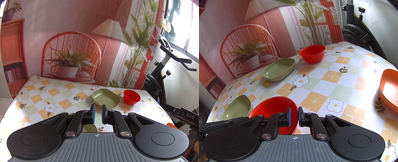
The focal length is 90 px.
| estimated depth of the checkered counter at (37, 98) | 40 centimetres |
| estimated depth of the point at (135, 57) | 70 centimetres |
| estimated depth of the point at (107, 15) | 45 centimetres |
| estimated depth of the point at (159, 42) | 97 centimetres |
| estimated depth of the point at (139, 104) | 54 centimetres |
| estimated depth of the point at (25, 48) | 42 centimetres |
